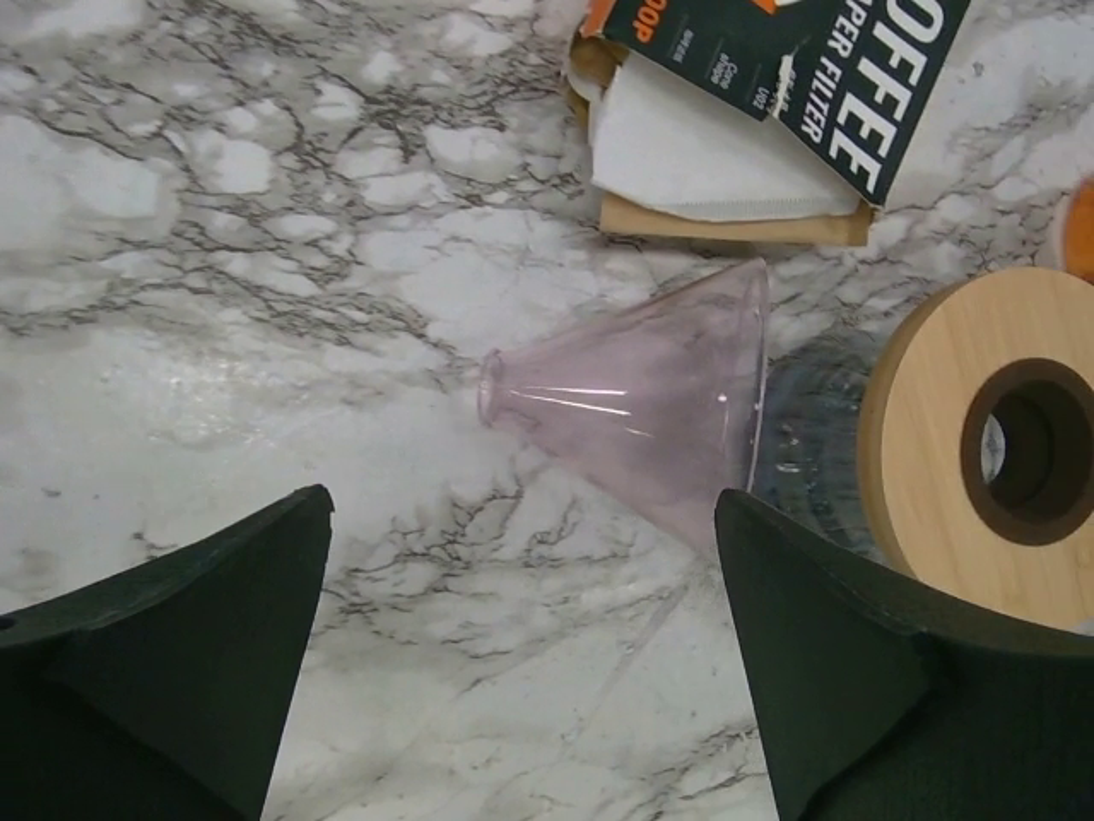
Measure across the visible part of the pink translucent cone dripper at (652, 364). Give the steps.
True size ≈ 10.4 cm
Edge pixels: (586, 478), (703, 279)
Apparent size = √((703 − 586)² + (478 − 279)²) = 231 px
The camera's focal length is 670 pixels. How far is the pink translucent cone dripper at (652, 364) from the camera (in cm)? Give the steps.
Distance from the camera = focal length × true size ÷ apparent size = 670 × 10.4 ÷ 231 = 30.2 cm
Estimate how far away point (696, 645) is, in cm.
30.5
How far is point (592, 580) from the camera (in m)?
0.29
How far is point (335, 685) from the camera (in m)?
0.27
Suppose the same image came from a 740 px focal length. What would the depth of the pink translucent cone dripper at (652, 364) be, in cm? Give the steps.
Distance from the camera = focal length × true size ÷ apparent size = 740 × 10.4 ÷ 231 = 33.3 cm
